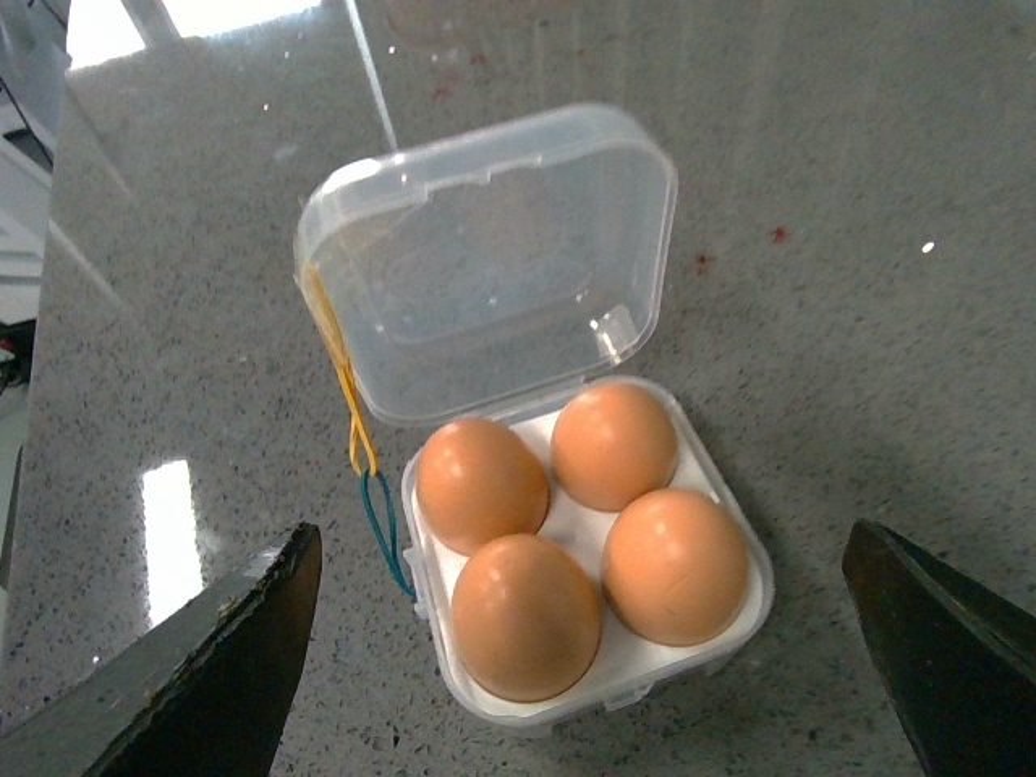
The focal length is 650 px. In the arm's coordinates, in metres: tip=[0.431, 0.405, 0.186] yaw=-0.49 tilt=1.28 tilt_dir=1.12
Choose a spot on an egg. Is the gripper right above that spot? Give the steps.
Egg: pixel (674, 565)
Going straight down, the gripper lands at: (592, 761)
Offset right in the image ≈ 0.026 m
Offset up in the image ≈ 0.034 m
Image right, in the arm's axes = (cos(yaw), sin(yaw)) = (cos(-0.49), sin(-0.49)) = (0.882, -0.471)
Image up, in the arm's axes = (-sin(yaw), cos(yaw)) = (0.471, 0.882)
Move = offset right * image right + offset up * image up = 0.026 * (0.882, -0.471) + 0.034 * (0.471, 0.882) = (0.039, 0.018) m
Target = tip + move = (0.431, 0.405) + (0.039, 0.018) = (0.470, 0.423) m
Distance to move = sqrt(0.039^2 + 0.018^2) = 0.043 m
Lined up (within 0.02 m)? 0.043 >= 0.02, so no
